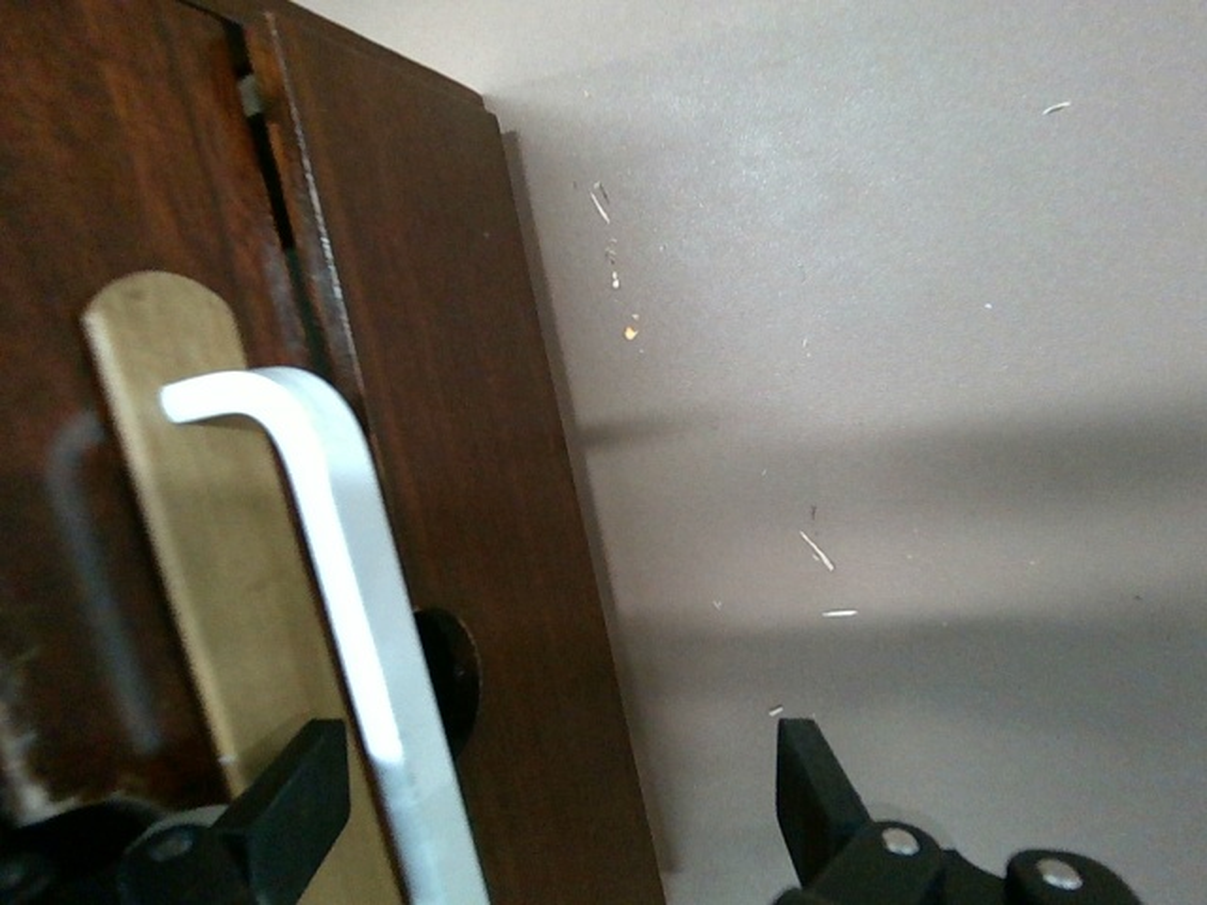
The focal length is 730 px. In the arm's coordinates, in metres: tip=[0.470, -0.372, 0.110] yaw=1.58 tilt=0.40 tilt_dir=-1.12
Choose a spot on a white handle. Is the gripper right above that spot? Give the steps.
White handle: at (308, 419)
Spot straight below the gripper: (695, 551)
Error right in the picture ≈ -0.028 m
Error up in the picture ≈ 0.078 m
Picture right, in the arm's axes = (cos(yaw), sin(yaw)) = (cos(1.58), sin(1.58)) = (-0.009, 1.000)
Picture up, in the arm's axes = (-sin(yaw), cos(yaw)) = (-1.000, -0.009)
Move = error right × picture right + error up × picture up = -0.028 × (-0.009, 1.000) + 0.078 × (-1.000, -0.009) = (-0.078, -0.029) m
New position = tip + move = (0.470, -0.372) + (-0.078, -0.029) = (0.392, -0.401) m
Distance to move = √((-0.078)² + (-0.029)²) = 0.083 m
Lined up (within 0.02 m)? 0.083 ≥ 0.02, so no
